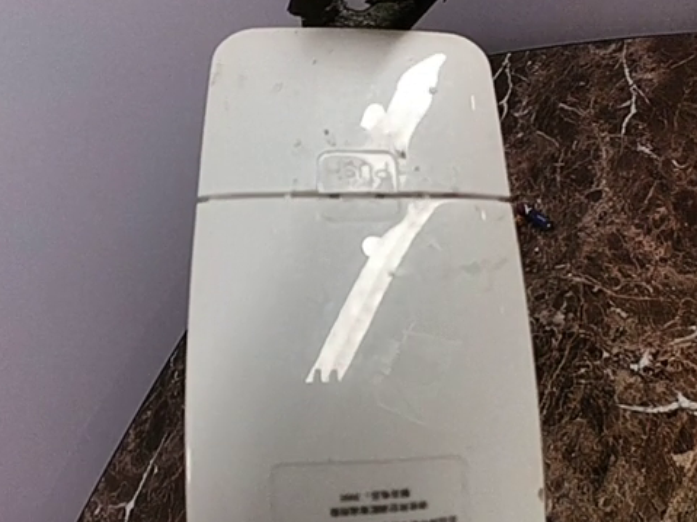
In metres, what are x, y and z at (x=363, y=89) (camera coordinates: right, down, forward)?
(0.003, -0.031, 0.086)

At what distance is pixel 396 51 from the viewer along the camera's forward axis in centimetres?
8.8

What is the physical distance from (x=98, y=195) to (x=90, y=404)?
0.875ft

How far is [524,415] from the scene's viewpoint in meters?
0.069

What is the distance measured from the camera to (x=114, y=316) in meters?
0.592

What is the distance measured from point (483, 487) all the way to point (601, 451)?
0.285m

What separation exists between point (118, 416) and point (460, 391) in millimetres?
642

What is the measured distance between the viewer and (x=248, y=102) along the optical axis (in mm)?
85

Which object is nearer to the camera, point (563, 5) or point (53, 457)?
point (53, 457)

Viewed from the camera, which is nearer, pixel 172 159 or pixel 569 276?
pixel 569 276

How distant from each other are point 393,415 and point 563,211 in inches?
16.46

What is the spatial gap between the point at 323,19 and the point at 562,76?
0.567 meters

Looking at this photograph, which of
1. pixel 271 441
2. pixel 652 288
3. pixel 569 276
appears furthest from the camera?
pixel 569 276

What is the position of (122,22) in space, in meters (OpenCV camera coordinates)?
(-0.302, -0.317, 0.568)

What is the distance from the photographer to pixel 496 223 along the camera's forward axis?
80mm

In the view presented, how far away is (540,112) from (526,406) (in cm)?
54.6

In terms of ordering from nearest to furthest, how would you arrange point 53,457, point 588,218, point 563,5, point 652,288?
1. point 652,288
2. point 588,218
3. point 53,457
4. point 563,5

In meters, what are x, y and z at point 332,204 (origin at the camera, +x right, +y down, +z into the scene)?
(-0.003, -0.009, 0.079)

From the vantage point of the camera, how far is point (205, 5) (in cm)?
65.7

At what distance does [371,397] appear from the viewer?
69 mm

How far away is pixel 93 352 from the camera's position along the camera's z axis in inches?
22.49

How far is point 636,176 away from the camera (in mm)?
408

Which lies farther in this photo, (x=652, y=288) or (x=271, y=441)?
(x=652, y=288)
